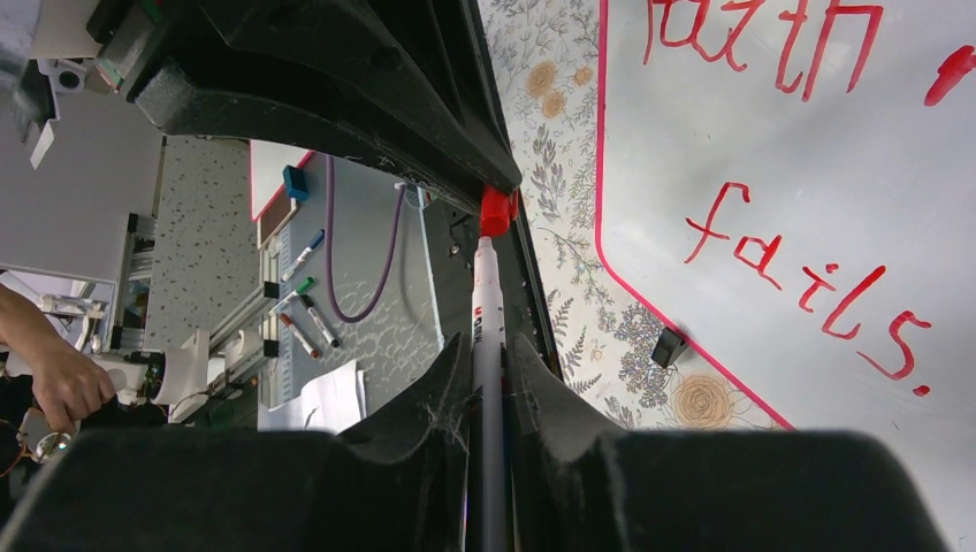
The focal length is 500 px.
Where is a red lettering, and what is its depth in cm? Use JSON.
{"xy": [906, 316], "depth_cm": 19.8}
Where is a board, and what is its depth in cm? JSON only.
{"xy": [787, 123], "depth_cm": 20.6}
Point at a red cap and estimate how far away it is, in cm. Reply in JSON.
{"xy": [500, 206], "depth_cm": 19.4}
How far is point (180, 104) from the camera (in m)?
0.12
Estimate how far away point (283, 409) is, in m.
0.76
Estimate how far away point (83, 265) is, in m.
1.96
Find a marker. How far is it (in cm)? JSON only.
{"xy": [303, 298], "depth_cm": 77.2}
